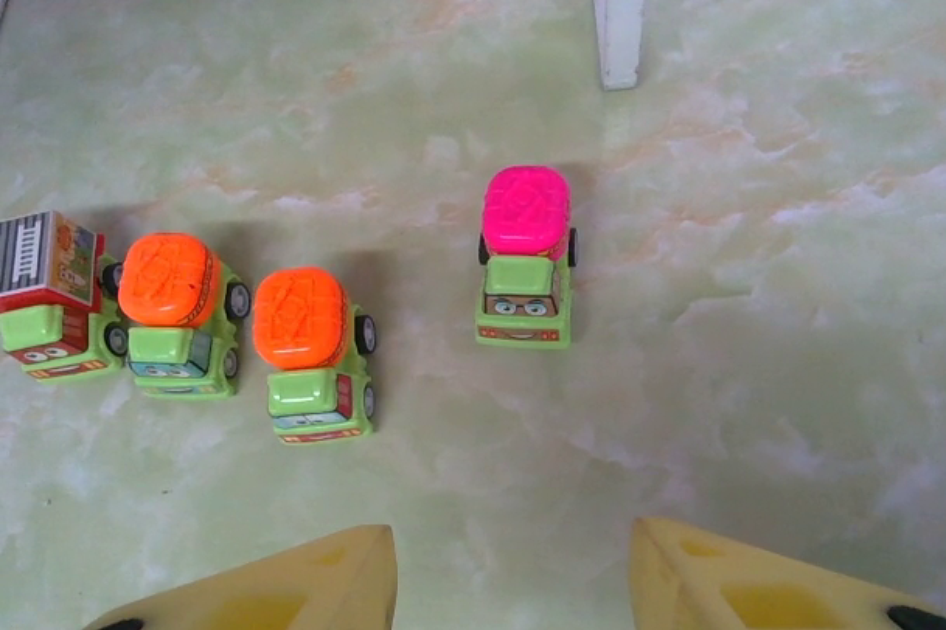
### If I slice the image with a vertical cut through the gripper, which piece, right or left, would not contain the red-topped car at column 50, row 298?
right

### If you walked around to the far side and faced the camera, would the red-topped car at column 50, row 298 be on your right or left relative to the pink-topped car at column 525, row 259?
right

